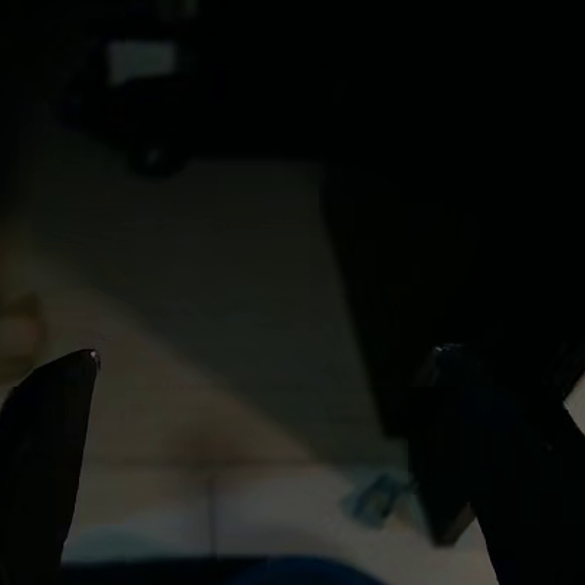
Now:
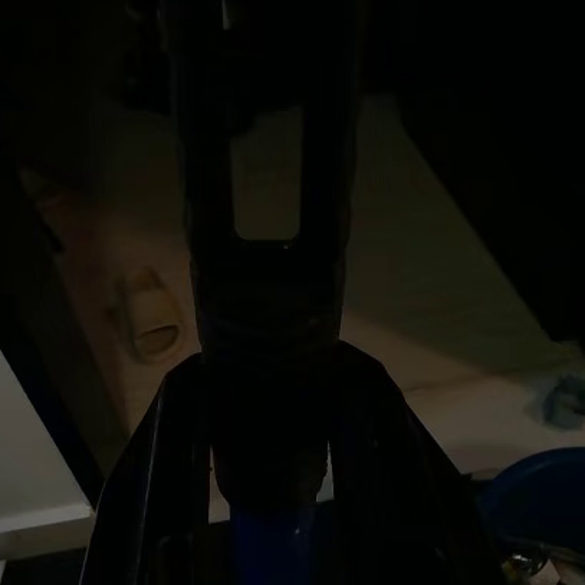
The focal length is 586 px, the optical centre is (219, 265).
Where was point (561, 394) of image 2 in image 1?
[376, 491]
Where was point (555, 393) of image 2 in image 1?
[371, 489]
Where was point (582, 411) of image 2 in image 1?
[387, 513]
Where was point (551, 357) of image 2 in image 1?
[378, 453]
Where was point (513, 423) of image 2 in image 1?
[324, 513]
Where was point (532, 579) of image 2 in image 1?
out of view
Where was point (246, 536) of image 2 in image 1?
out of view
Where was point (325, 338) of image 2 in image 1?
on the gripper
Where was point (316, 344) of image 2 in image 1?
on the gripper
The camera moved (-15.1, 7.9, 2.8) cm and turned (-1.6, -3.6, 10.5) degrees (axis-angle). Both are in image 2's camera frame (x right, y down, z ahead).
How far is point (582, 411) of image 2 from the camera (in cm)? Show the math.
Match in image 1: (387, 513)
Lens distortion: small
With the camera's turn undone = (387, 513) rotated by (1.6, 3.6, -10.5) degrees = (467, 461)
Parallax in x = 467 - 582 = -115 px
Pixels from centre = 467 - 219 = 248 px
Depth = (focal length · move right - pixels from centre · move ahead) / parallax = (586 · (-15.1) - 248 · 2.8) / (-115) = (-8848.6 - 694.4) / (-115) = -9543 / (-115) = 83.0 cm
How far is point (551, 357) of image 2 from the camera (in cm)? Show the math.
Match in image 1: (378, 453)
Lens distortion: small
With the camera's turn undone = (378, 453) rotated by (1.6, 3.6, -10.5) degrees = (447, 403)
Parallax in x = 447 - 551 = -104 px
Pixels from centre = 447 - 219 = 228 px
Depth = (focal length · move right - pixels from centre · move ahead) / parallax = (586 · (-15.1) - 228 · 2.8) / (-104) = (-8848.6 - 638.4) / (-104) = -9487 / (-104) = 91.2 cm
